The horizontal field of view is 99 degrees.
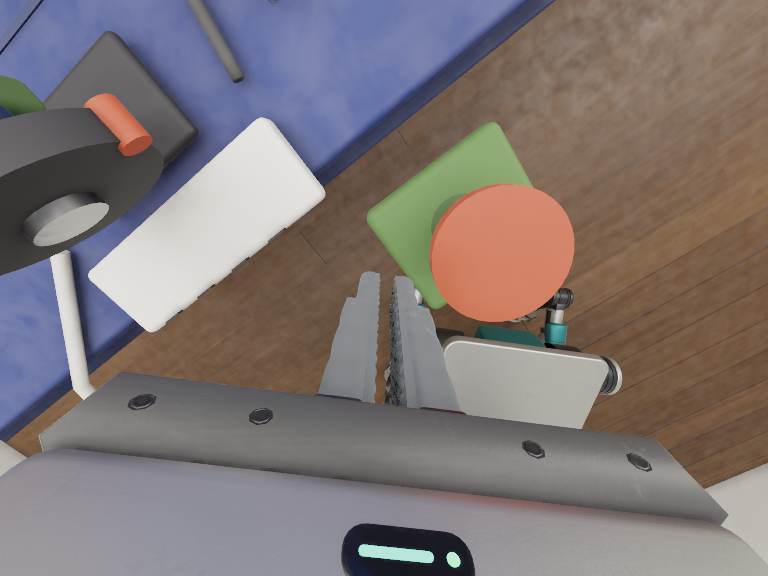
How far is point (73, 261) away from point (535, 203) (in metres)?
0.472

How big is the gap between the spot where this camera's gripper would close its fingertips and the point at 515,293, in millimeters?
83

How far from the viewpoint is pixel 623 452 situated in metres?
0.075

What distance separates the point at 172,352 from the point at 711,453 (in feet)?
7.586

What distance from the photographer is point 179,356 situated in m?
1.276

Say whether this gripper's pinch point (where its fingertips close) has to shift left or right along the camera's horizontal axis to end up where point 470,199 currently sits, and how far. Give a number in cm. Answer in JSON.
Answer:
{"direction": "right", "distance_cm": 4.9}

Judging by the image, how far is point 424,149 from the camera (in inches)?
39.73

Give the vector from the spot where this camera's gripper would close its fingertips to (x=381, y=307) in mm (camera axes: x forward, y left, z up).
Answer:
(991, 10, -69)

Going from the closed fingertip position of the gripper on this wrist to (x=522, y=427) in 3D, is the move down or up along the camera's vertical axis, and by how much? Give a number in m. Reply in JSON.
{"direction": "down", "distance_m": 0.030}

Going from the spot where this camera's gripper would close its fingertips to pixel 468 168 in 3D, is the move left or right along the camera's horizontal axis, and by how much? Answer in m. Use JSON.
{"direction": "right", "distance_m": 0.072}

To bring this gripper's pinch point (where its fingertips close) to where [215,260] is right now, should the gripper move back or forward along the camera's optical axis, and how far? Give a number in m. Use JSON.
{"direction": "forward", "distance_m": 0.131}

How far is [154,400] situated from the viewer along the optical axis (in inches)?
2.67

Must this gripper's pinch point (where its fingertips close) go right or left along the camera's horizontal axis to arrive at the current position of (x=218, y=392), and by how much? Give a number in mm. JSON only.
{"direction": "left", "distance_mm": 37}

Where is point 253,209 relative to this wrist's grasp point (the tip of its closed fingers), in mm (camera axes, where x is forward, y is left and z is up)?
(113, 128, 79)

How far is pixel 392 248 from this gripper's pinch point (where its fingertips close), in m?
0.109

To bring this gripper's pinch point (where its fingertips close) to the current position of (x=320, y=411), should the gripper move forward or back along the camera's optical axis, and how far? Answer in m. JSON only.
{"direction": "back", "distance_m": 0.136}

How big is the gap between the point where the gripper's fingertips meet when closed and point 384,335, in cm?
104.7

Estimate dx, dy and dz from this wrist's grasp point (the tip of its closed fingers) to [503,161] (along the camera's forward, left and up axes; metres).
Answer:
(0.073, -0.102, 0.111)

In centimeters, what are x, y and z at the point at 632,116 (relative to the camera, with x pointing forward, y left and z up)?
(97.5, -73.6, 50.8)

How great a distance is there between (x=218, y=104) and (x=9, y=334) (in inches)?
15.37
